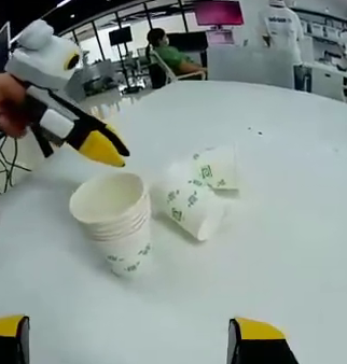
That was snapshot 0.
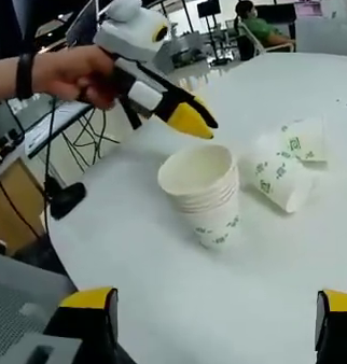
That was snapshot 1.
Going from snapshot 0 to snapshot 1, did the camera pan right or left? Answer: left
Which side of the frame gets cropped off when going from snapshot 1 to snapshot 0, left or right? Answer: left
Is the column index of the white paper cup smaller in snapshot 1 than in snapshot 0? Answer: no
